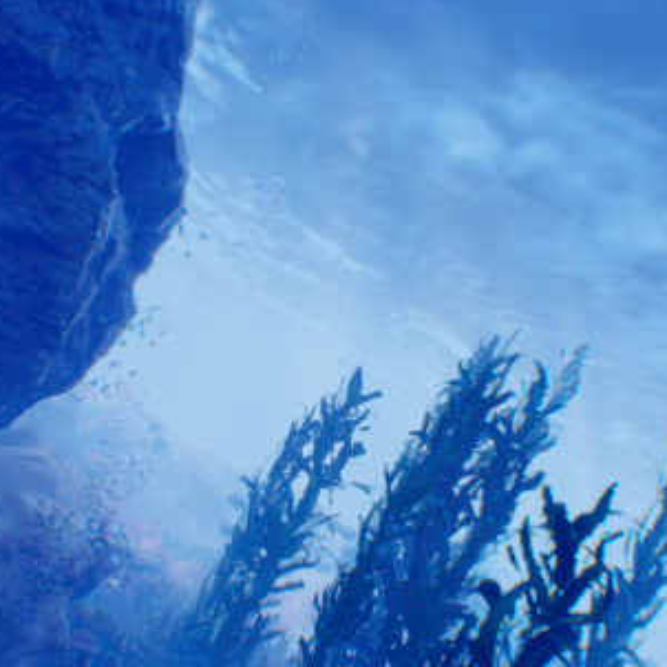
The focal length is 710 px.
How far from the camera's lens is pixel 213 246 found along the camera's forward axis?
40859 mm

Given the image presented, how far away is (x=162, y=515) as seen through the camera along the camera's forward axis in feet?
84.4

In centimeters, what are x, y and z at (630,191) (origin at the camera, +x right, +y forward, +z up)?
(608, 1477, 283)

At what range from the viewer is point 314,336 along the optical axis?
173ft

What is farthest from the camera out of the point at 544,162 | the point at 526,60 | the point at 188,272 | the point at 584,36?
the point at 188,272

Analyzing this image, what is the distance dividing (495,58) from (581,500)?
189 feet

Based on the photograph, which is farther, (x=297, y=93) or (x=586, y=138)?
(x=297, y=93)

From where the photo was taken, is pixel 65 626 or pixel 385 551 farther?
pixel 385 551

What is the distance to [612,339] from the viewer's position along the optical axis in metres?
22.8

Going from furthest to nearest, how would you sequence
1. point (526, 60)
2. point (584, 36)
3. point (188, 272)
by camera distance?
point (188, 272)
point (526, 60)
point (584, 36)

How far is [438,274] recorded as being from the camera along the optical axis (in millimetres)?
25650

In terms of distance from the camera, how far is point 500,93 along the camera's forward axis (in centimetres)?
1406

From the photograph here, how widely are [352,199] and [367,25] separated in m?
9.07

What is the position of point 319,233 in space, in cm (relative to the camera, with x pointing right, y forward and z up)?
(-55, 2827, 379)

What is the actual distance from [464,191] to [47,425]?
43.1 ft

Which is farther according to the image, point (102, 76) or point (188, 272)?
point (188, 272)

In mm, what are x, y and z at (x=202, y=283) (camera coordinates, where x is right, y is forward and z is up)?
(-10330, 56413, 3634)

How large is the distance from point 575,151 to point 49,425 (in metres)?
15.4

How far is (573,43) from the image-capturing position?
11.9 metres

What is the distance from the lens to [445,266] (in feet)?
80.3

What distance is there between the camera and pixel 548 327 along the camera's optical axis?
81.6 feet

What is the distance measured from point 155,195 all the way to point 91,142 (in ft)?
4.45

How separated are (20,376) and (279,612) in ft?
46.3
